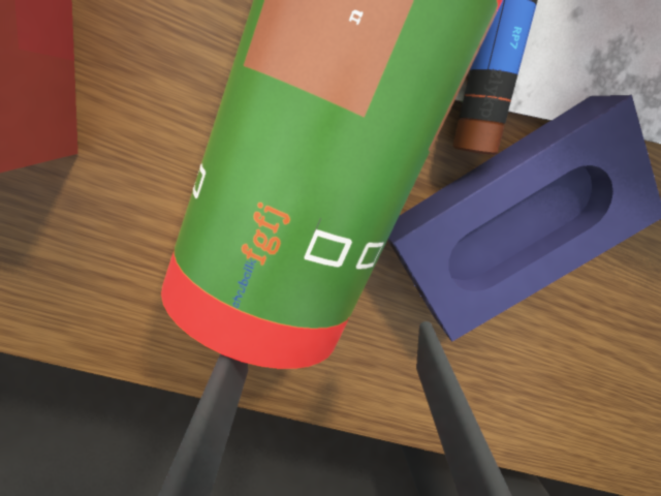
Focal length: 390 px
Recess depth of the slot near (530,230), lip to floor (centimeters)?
Approximately 1.2 centimeters
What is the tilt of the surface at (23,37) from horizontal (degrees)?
Approximately 90°
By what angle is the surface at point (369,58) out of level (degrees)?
Approximately 0°
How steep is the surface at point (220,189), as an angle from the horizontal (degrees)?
Approximately 47°
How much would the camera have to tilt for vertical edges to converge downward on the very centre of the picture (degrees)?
Approximately 21°
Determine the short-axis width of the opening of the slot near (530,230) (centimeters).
Approximately 2.8 centimeters
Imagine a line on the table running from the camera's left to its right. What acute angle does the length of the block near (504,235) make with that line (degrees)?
Approximately 32°
